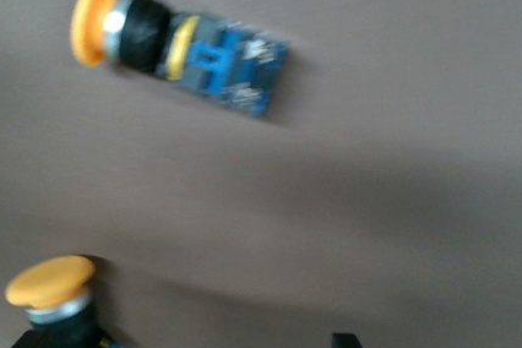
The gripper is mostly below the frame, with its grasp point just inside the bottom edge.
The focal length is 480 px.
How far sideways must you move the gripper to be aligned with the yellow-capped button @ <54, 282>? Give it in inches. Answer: 2.6 inches to the left.
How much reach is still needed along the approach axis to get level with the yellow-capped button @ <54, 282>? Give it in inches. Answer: Around 1.9 inches.
